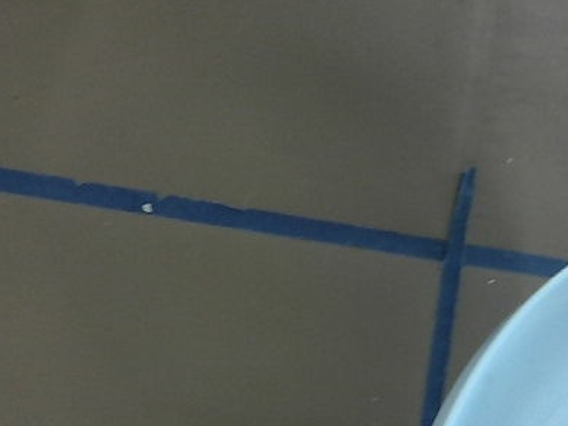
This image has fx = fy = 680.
Query: How far into the scene is point (549,381), counting from the camera? In centimetres, please.
Result: 17.8 cm
Query: How far from the camera would you say point (91,252) is? In centimetres, please.
Result: 28.7 cm
Query: Please verify whether the lens is less than 60 cm from point (25,72). (yes/no)
Result: yes
Query: What's the depth of point (46,379) in this frame? In centimetres, please.
Result: 27.9 cm
Query: What is the Euclidean distance between point (549,381) and point (472,126)? In centimetres, please.
Result: 16.2 cm
Query: Tell me the distance between the camera and point (472,126). In centimetres, please.
Result: 31.4 cm
